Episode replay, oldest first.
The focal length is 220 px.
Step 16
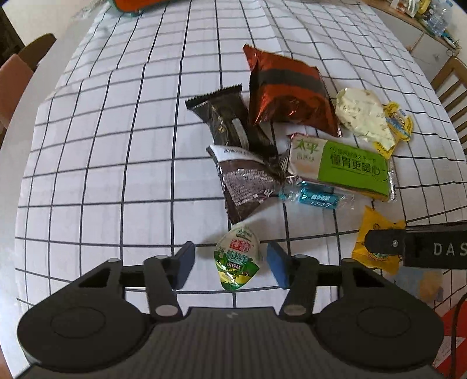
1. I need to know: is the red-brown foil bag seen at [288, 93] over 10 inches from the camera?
nope
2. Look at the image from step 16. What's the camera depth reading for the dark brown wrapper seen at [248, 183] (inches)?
approx. 6.1 inches
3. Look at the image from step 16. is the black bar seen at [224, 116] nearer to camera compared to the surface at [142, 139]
yep
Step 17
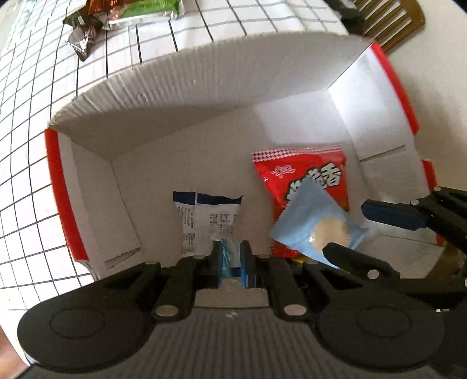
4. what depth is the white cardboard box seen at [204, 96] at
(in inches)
approx. 6.7 inches
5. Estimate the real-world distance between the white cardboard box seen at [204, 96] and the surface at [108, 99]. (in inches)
approx. 3.2 inches
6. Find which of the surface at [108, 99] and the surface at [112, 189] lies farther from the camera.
the surface at [112, 189]
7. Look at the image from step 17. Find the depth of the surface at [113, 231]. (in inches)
approx. 6.2 inches
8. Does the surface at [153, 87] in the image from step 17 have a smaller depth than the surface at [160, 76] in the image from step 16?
yep
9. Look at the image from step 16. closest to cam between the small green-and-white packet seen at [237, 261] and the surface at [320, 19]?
the small green-and-white packet seen at [237, 261]
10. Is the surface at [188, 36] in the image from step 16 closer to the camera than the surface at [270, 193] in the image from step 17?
nope
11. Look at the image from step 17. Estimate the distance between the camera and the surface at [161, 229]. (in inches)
approx. 8.2 inches
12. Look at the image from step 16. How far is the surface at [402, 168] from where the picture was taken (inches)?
approx. 7.7 inches
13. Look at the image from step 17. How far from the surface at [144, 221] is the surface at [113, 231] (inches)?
approx. 2.0 inches
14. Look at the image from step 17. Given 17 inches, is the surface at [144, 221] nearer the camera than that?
yep
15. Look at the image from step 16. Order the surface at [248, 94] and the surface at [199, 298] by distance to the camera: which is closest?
the surface at [199, 298]
